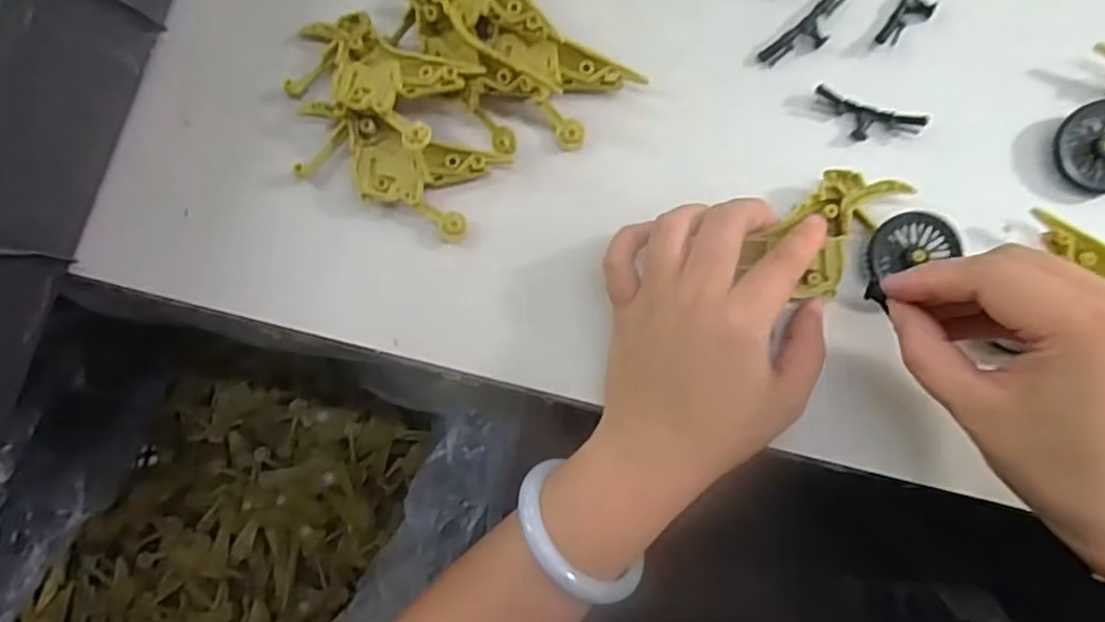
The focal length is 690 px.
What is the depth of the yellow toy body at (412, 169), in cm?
33.1
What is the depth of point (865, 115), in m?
0.306
